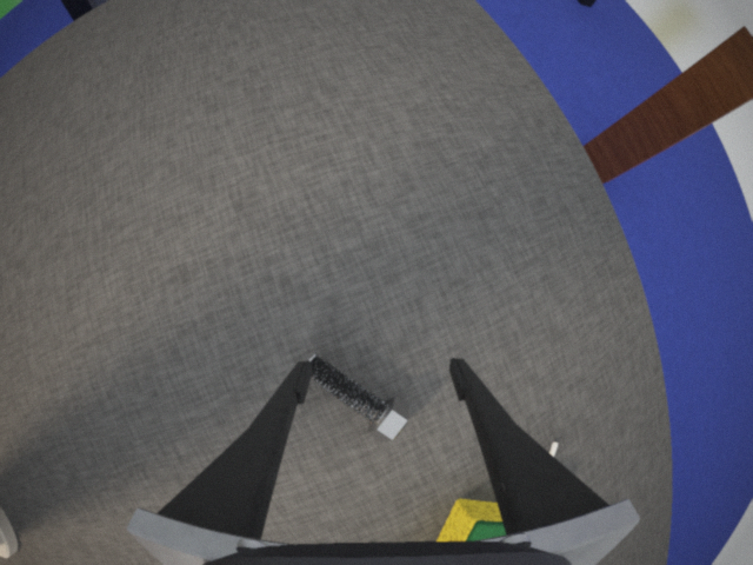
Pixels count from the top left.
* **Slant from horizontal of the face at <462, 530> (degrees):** 89°
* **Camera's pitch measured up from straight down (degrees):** 12°
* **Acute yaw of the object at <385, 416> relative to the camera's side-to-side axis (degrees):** 37°
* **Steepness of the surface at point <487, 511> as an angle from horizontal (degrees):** 90°
